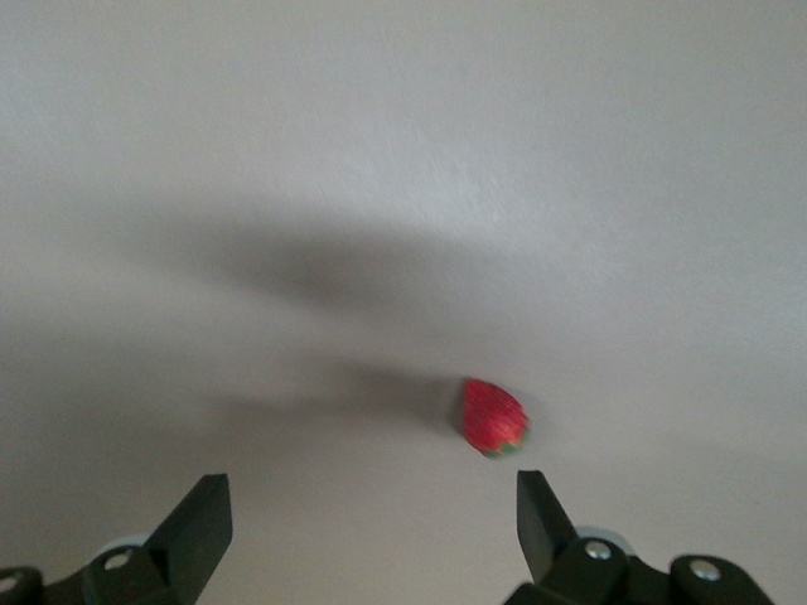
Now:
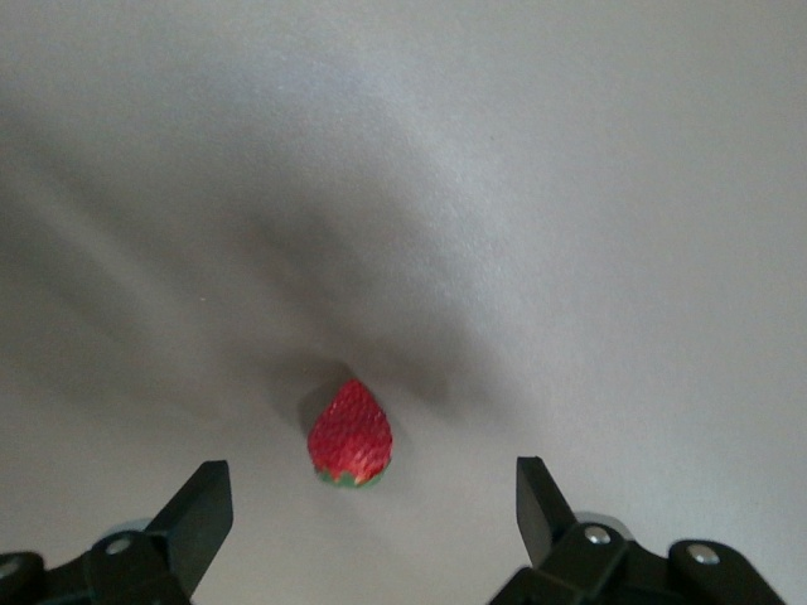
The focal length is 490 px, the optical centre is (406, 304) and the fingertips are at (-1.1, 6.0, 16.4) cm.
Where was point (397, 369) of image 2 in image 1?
[507, 361]
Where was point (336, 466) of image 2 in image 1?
[492, 442]
